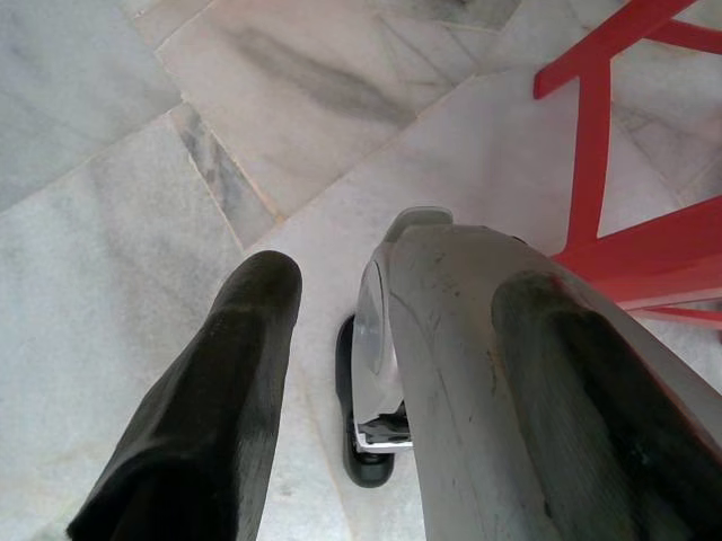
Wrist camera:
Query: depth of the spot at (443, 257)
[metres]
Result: 0.170 m
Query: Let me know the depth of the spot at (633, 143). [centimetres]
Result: 63.2 cm
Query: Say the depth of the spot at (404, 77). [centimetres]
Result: 61.4 cm
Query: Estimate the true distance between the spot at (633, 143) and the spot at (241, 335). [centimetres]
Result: 71.3 cm
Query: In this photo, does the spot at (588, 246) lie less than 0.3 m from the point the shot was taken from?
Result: No
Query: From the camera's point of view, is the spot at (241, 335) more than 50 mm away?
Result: Yes
